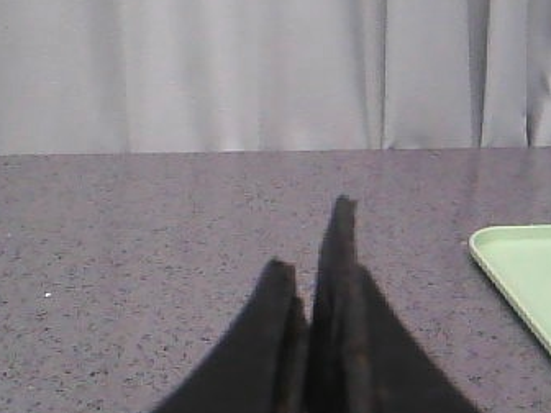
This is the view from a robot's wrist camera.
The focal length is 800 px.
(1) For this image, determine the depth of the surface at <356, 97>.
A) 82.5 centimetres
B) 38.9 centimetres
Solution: A)
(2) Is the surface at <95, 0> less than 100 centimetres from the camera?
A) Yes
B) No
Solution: A)
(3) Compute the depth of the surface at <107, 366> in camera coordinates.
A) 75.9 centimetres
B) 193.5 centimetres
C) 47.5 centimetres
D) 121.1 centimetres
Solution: C)
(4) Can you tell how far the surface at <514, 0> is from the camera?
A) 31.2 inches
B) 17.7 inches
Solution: A)
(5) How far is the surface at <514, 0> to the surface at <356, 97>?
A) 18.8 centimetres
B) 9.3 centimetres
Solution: A)
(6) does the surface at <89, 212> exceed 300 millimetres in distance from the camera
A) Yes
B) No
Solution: A)
